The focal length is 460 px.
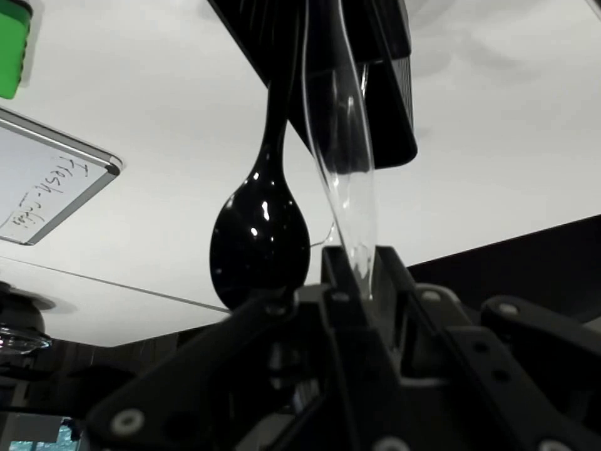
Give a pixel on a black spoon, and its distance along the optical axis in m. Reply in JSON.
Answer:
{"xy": [261, 244], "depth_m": 0.225}

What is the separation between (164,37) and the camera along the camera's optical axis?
34.2 cm

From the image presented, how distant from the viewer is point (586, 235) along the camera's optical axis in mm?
699

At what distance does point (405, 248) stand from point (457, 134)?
28.5cm

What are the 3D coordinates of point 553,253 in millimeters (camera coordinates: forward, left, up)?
(764, -405, -45)

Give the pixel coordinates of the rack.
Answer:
(395, 128)

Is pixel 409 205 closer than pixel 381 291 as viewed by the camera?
No

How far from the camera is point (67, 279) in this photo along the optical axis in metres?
0.932

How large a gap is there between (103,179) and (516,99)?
430 millimetres

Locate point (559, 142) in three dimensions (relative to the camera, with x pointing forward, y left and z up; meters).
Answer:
(0.449, -0.243, 0.078)

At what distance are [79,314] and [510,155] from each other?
116.0 cm

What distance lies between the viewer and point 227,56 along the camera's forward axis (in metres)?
0.358

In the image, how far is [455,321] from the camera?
119 millimetres

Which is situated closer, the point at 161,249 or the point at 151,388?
the point at 151,388

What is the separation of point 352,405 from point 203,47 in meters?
0.329

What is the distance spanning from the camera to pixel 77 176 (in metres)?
0.520

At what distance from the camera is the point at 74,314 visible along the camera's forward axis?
123.6 centimetres

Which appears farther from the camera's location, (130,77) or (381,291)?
(130,77)

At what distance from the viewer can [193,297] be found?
0.997 metres
